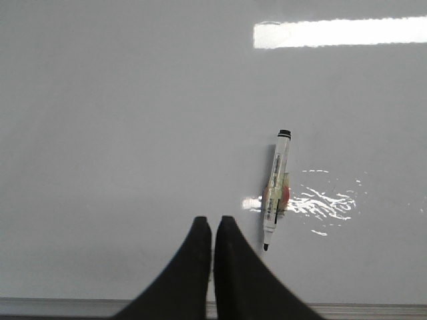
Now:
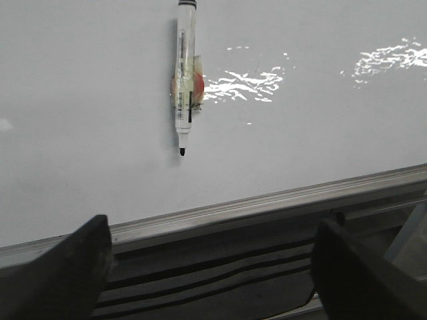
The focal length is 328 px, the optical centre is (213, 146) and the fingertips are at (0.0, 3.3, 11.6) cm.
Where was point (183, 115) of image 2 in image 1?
[270, 217]
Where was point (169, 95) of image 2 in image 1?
[261, 199]
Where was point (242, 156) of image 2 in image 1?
[315, 262]
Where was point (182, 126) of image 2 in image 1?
[268, 225]
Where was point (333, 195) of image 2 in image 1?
[397, 317]
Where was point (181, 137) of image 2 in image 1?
[267, 234]
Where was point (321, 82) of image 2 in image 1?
[389, 209]
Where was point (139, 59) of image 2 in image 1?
[243, 169]
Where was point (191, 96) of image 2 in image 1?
[279, 203]
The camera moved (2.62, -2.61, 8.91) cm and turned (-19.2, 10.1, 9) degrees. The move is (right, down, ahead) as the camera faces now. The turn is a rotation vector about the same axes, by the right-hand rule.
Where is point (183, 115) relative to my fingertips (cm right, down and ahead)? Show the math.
Same point in image 1: (270, 217)
Lens distortion: small
Corrected for the turn = (270, 217) rotated by (19.2, -10.1, -9) degrees = (212, 101)
Disparity in x = 212 − 183 = 29 px
Pixels from centre = 212 − 213 = -1 px
Depth = (focal length × move right − pixels from centre × move ahead) / disparity = (328 × 2.62 − (-1) × 8.91) / 29 = (859.36 − (-8.91)) / 29 = 868.27 / 29 = 29.9 cm
Right of the camera = (x − centre x) × depth / focal length = (183 − 213) × 29.9 / 328 = -2.7 cm
Down from the camera = (y − centre y) × depth / focal length = (115 − 146) × 29.9 / 328 = -2.8 cm
Offset = (right, down, depth) − fingertips = (-2.7, -2.8, 29.9) − (0.0, 3.3, 11.6) = (-2.7, -6.1, 18.3) cm
Between the fingers? no
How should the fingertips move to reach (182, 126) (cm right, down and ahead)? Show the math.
Same point in image 1: (268, 225)
Lens distortion: small
Corrected for the turn = (268, 225) rotated by (19.2, -10.1, -9) degrees = (212, 109)
Disparity in x = 212 − 182 = 30 px
Pixels from centre = 212 − 213 = -1 px
Depth = (focal length × move right − pixels from centre × move ahead) / disparity = (328 × 2.62 − (-1) × 8.91) / 30 = (859.36 − (-8.91)) / 30 = 868.27 / 30 = 28.9 cm
Right of the camera = (x − centre x) × depth / focal length = (182 − 213) × 28.9 / 328 = -2.7 cm
Down from the camera = (y − centre y) × depth / focal length = (126 − 146) × 28.9 / 328 = -1.8 cm
Offset = (right, down, depth) − fingertips = (-2.7, -1.8, 28.9) − (0.0, 3.3, 11.6) = (-2.7, -5.1, 17.3) cm
Between the fingers? no
